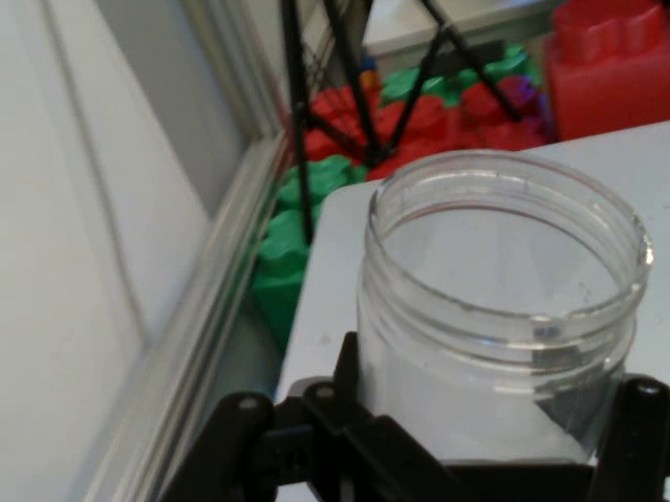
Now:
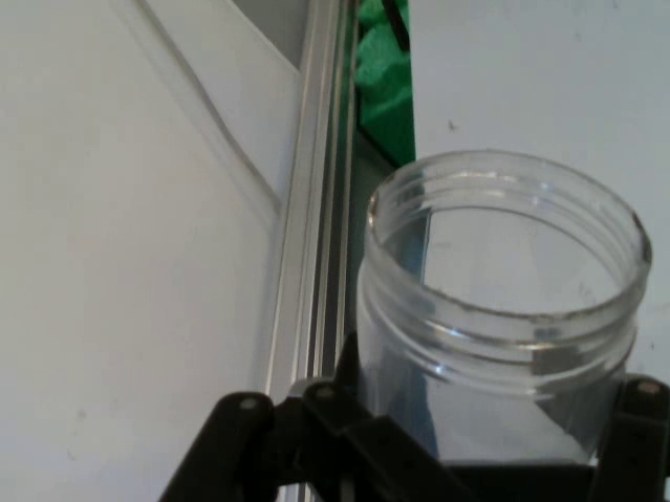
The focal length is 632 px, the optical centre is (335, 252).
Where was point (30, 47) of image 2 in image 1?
out of view
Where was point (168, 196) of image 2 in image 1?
[38, 314]
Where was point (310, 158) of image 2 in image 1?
[192, 313]
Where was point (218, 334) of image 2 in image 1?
[33, 469]
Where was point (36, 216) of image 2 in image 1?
out of view
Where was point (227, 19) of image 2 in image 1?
[162, 160]
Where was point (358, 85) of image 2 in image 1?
[259, 256]
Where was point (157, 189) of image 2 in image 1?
[31, 304]
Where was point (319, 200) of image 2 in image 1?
[185, 359]
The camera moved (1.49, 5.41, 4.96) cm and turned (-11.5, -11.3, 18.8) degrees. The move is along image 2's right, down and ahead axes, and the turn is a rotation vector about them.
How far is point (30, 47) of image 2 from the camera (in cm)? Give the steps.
Match in image 1: out of view, so can't triangulate
Estimated depth ≈ 54.2 cm
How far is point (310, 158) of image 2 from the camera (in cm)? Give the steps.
Match in image 1: (192, 313)
Lens distortion: small
Corrected for the turn = (192, 313) rotated by (11.5, 11.3, -18.8) degrees = (324, 209)
Parallax in y = 209 - 158 = 51 px
Pixels from centre = 209 - 252 = -43 px
Depth = (focal length × move down - pixels from centre × move ahead) / parallax = (632 × 5.41 - (-43) × 4.96) / 51 = (3419.12 - (-213.28)) / 51 = 3632.4 / 51 = 71.2 cm
